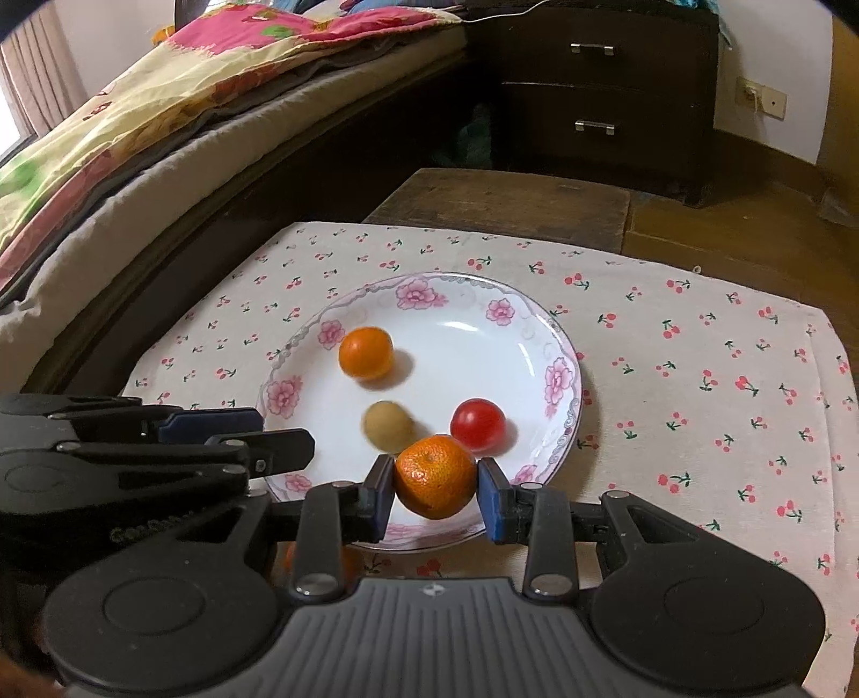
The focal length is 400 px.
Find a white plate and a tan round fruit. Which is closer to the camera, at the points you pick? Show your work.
White plate: pixel (467, 285), depth ≈ 26.3 cm
Tan round fruit: pixel (388, 426), depth ≈ 21.2 cm
Depths: 21.2 < 26.3
Closer: tan round fruit
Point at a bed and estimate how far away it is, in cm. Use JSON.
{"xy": [161, 135], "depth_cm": 29.5}
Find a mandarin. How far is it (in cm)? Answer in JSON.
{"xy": [435, 477], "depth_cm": 13.4}
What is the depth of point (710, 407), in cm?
20.1
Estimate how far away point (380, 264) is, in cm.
34.6
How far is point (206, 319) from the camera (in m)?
0.343
